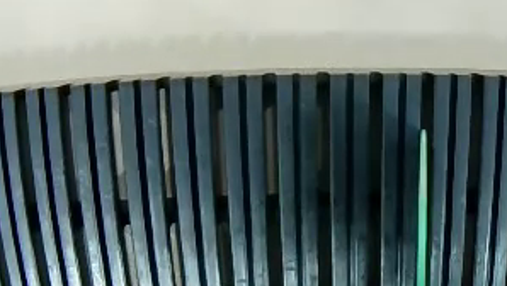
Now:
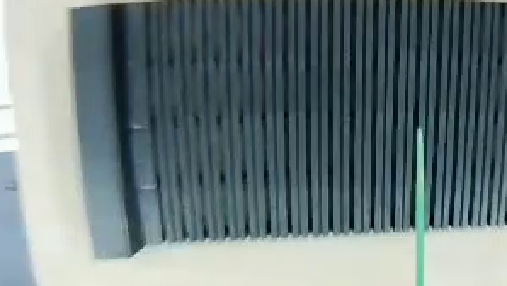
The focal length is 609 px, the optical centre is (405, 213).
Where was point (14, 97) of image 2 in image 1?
out of view
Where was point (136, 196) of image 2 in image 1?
out of view
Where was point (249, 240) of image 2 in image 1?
out of view
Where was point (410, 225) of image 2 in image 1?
out of view
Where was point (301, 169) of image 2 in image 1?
out of view
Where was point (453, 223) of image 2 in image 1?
out of view
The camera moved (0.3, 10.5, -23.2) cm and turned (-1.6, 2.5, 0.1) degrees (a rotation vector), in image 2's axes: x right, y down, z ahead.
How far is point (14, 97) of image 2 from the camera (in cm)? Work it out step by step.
Same point in image 1: out of view, so can't triangulate
Depth by eye ~ 38.8 cm
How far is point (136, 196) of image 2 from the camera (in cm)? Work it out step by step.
Same point in image 1: out of view, so can't triangulate
Depth by eye ~ 41.0 cm
